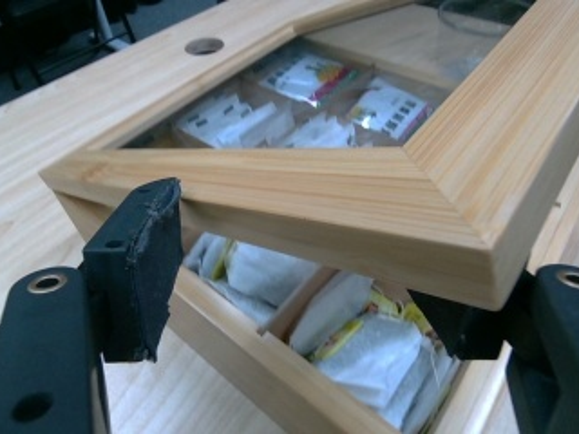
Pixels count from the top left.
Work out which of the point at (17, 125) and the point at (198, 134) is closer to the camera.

That would be the point at (198, 134).

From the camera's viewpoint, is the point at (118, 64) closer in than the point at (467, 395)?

Nope

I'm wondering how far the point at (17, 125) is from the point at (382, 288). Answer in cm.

~39.7 centimeters

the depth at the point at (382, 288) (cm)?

20.0 centimeters.

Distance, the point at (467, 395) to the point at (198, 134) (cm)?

It comes to 20.7 centimeters.

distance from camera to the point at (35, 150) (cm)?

Depth: 35.4 centimeters.

